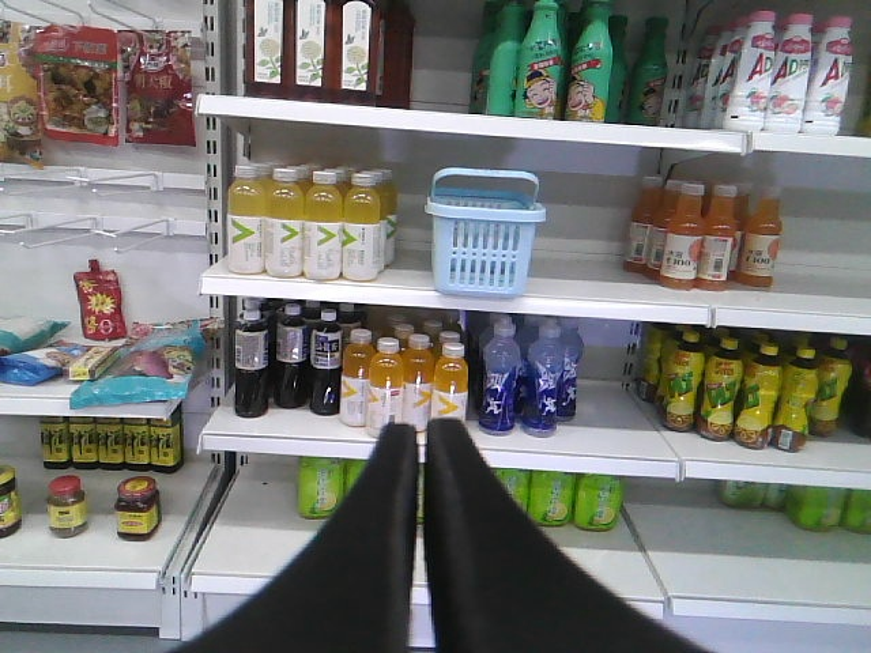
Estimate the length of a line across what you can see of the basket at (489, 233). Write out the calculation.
Actual size ≈ 16.8 cm
Opposite edges: (432, 230), (535, 236)
Apparent size = √((535 − 432)² + (236 − 230)²) = 103 px
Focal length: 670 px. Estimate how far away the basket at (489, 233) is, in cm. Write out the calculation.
Distance from the camera = focal length × actual size / apparent size = 670 × 16.8 / 103 = 109.3 cm
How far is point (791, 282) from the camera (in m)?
1.38
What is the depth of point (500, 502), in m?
0.09
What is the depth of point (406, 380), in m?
1.24
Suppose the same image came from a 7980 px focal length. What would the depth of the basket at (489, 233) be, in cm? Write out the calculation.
Distance from the camera = focal length × actual size / apparent size = 7980 × 16.8 / 103 = 1301.6 cm
